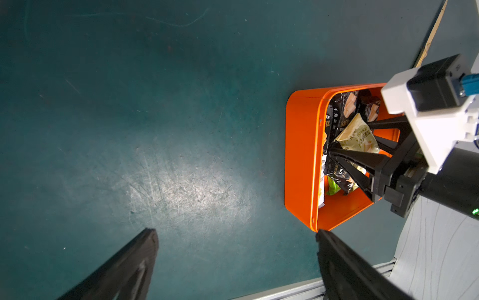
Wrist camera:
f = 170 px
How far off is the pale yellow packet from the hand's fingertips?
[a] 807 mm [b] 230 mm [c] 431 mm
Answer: [b]
